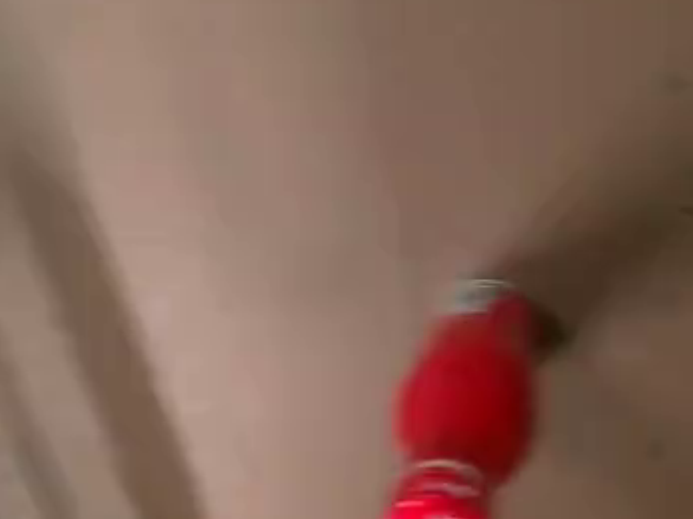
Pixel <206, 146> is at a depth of 38.2 cm.
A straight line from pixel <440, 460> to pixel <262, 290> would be 19.0 cm long.
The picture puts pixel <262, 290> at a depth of 39.1 cm.
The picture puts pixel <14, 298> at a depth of 42.9 cm.
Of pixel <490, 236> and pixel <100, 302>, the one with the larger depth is pixel <100, 302>.
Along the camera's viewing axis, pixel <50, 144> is 40.3 cm out.
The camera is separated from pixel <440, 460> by 21.8 cm.
